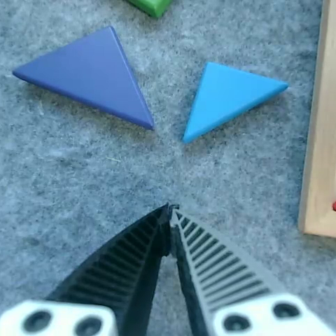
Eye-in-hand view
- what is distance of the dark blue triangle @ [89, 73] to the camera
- 5 inches
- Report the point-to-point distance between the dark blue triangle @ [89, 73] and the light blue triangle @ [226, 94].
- 2 inches
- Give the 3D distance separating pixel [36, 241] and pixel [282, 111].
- 5 inches
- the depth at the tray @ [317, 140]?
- 5 inches
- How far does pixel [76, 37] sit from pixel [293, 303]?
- 5 inches
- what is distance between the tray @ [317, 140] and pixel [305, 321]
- 3 inches
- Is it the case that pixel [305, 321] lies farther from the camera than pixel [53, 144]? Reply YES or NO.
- NO
